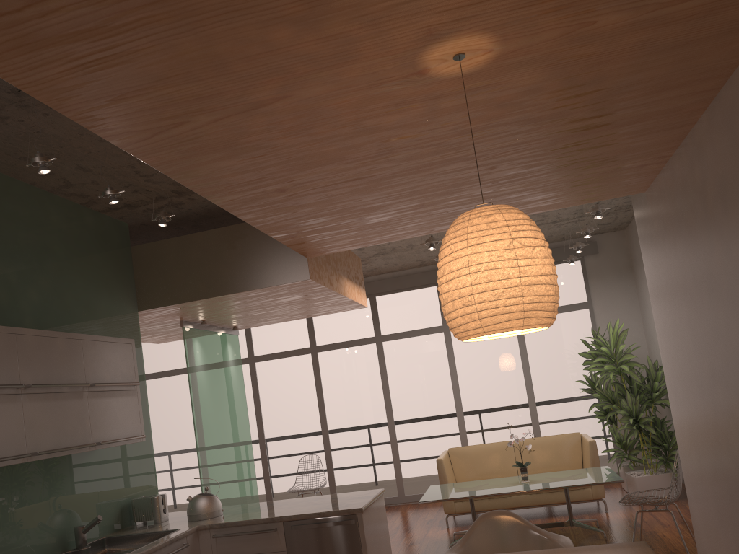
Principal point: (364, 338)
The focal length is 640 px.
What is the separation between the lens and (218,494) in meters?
6.42

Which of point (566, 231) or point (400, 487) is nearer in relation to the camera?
point (566, 231)

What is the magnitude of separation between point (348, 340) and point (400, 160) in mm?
6405

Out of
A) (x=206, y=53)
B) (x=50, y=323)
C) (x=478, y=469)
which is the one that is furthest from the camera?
(x=478, y=469)

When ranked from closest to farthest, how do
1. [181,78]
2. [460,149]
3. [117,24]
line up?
[117,24] → [181,78] → [460,149]

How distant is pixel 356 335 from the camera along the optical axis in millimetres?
9569

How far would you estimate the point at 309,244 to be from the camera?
4.73 metres

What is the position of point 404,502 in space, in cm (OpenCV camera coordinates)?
(57, 238, 926)

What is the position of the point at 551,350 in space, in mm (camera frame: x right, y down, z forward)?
(2623, 160, 8942)

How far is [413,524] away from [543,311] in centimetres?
622

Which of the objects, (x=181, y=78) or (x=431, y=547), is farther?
(x=431, y=547)

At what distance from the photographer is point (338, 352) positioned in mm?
9615

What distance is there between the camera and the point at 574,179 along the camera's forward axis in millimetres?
4046

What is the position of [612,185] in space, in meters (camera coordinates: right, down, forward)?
(1.68, -1.04, 4.32)

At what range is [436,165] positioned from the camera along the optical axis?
3430mm

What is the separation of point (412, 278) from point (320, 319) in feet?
5.03

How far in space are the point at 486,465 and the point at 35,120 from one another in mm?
6070

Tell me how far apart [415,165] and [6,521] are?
3.12 metres

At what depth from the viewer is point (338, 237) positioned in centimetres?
464

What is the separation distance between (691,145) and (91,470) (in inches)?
172

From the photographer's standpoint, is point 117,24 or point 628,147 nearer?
point 117,24

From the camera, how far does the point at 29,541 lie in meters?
3.89

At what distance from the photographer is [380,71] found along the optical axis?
235cm
